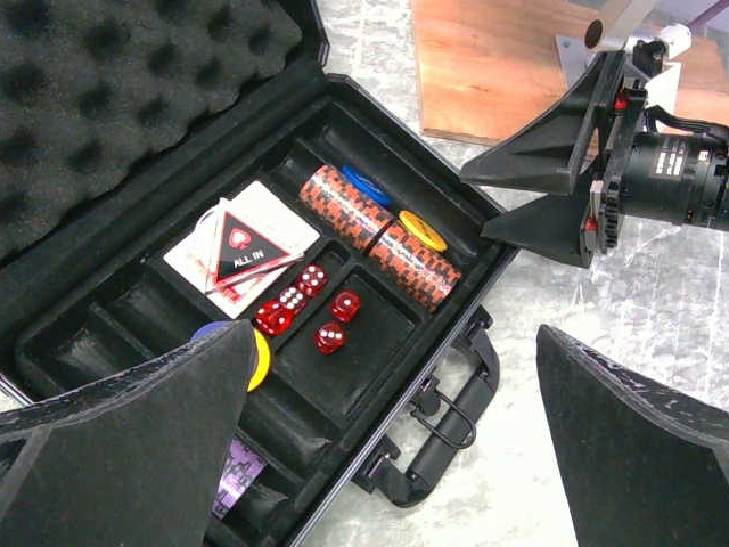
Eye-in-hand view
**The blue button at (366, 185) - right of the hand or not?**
nope

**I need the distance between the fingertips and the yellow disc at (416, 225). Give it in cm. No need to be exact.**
Something like 26 centimetres.

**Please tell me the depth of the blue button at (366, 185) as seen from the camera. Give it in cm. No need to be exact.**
41 centimetres, roughly.

